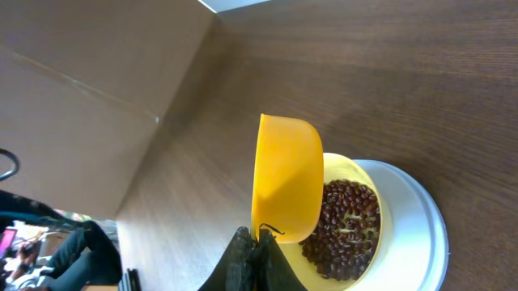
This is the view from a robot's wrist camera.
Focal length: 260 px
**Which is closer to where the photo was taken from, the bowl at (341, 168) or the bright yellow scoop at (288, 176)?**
The bright yellow scoop is the nearer one.

